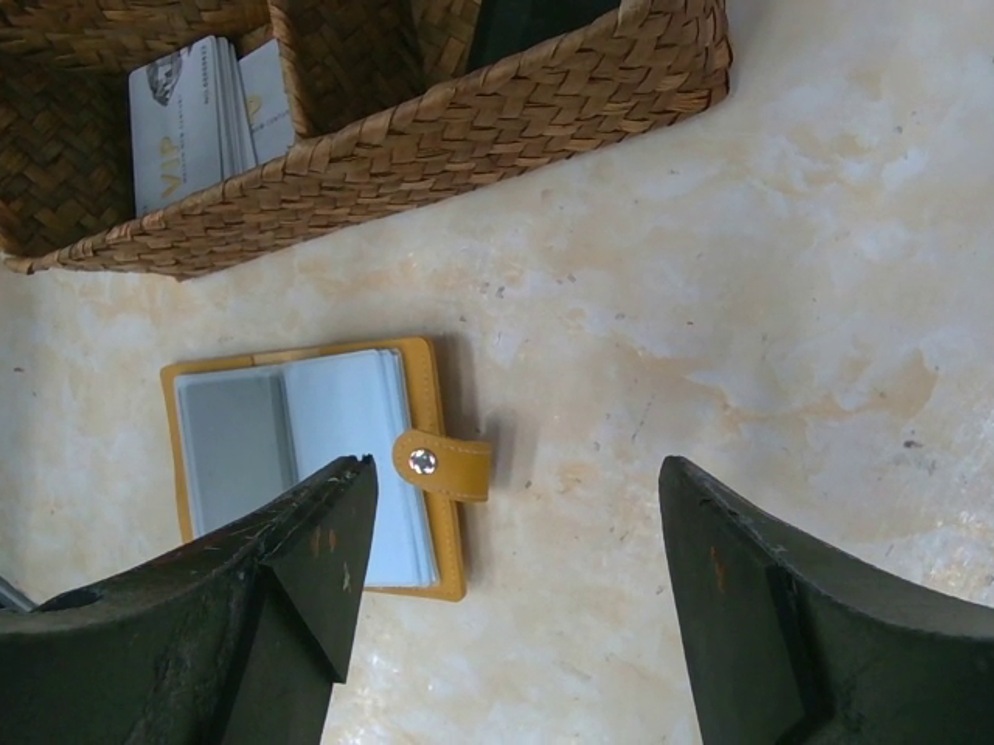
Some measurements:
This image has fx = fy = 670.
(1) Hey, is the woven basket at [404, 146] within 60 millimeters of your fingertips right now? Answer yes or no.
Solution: no
